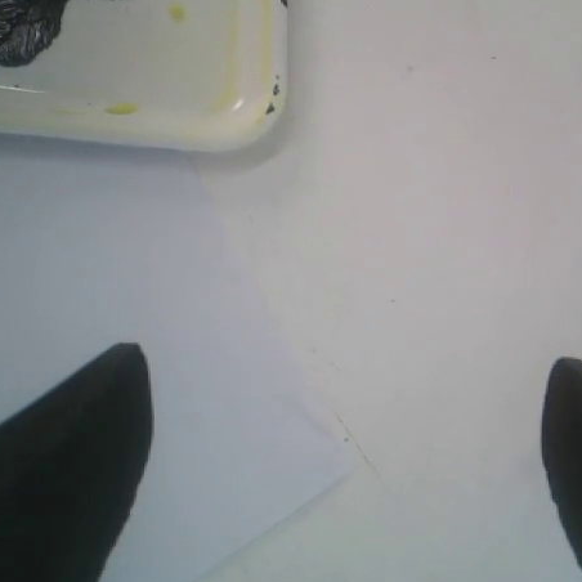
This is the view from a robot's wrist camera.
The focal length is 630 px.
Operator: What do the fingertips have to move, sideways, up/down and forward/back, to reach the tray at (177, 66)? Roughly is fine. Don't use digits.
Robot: left by eight centimetres, up by six centimetres, forward by eighteen centimetres
